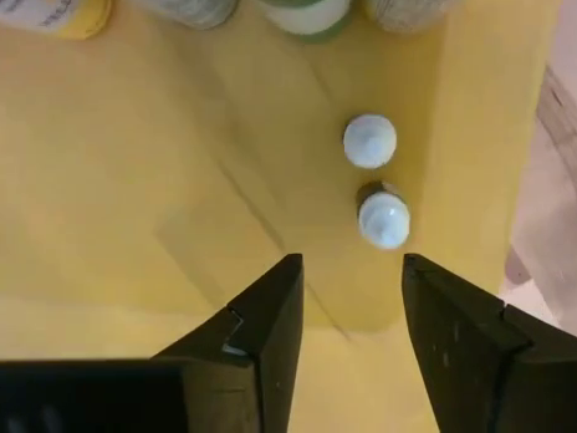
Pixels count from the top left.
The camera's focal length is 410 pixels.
Operator: Which way should the gripper move sideways to line up with the small bottle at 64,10, left or right?
Robot: Left
Operator: Is the gripper's alignment error with respect to the white cap at 369,135 at most 20 millimetres? Answer yes or no.
Robot: No
Operator: Which direction on screen, down or up, brings the small bottle to the white cap at 369,135?
Robot: Down
Operator: Would the fingertips undershoot the small bottle if the gripper advanced 100 millimetres? Answer yes or no.
Robot: No
